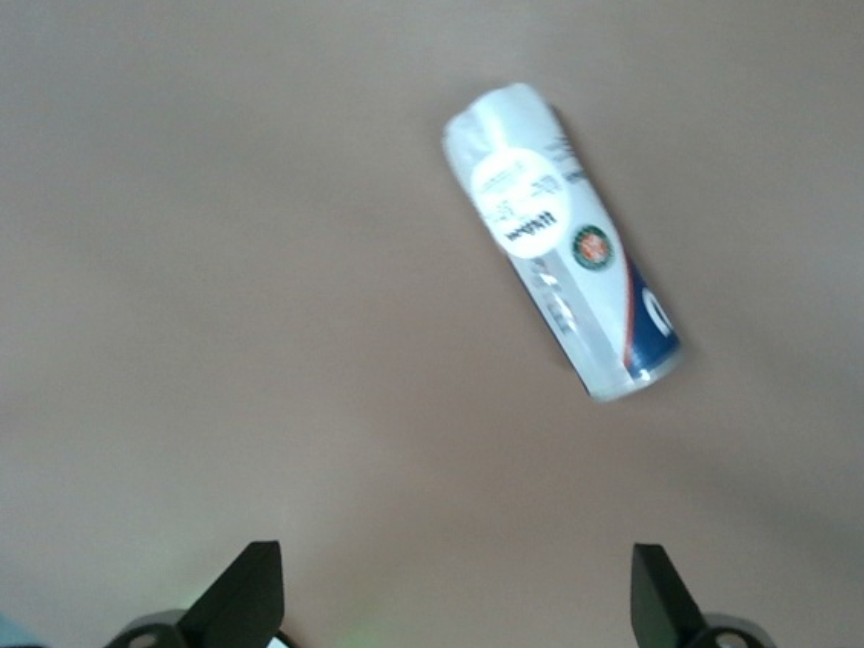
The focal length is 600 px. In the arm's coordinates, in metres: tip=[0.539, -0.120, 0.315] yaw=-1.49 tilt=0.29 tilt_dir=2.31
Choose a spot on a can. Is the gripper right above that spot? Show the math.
Can: pixel (511, 156)
Spot straight below the gripper: (565, 347)
Gap right in the image ≈ -0.035 m
Gap up in the image ≈ 0.125 m
Image right, in the arm's axes = (cos(yaw), sin(yaw)) = (cos(-1.49), sin(-1.49)) = (0.081, -0.997)
Image up, in the arm's axes = (-sin(yaw), cos(yaw)) = (0.997, 0.081)
Move = gap right × image right + gap up × image up = -0.035 × (0.081, -0.997) + 0.125 × (0.997, 0.081) = (0.122, 0.045) m
Goal = tip + move = (0.539, -0.120) + (0.122, 0.045) = (0.661, -0.075) m
Distance to move = √(0.122² + 0.045²) = 0.130 m
Lined up (within 0.02 m)? 0.130 ≥ 0.02, so no
